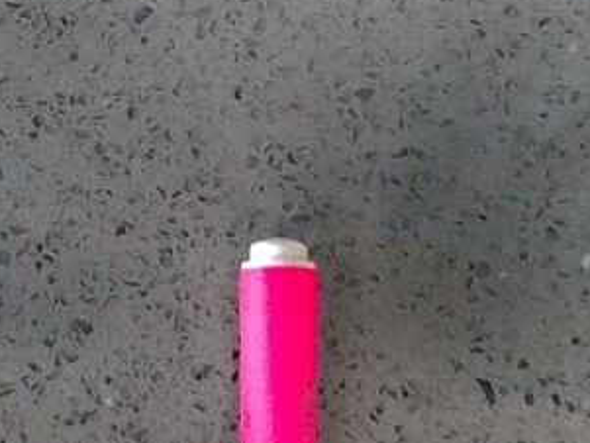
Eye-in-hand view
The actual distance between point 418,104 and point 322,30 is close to 2.6 cm.
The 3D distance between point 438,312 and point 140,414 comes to 6.4 cm.
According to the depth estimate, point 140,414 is 15.8 cm from the camera.
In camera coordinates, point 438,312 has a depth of 15.7 cm.
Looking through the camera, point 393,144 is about 16.3 cm away.
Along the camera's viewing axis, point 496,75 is 16.3 cm out.
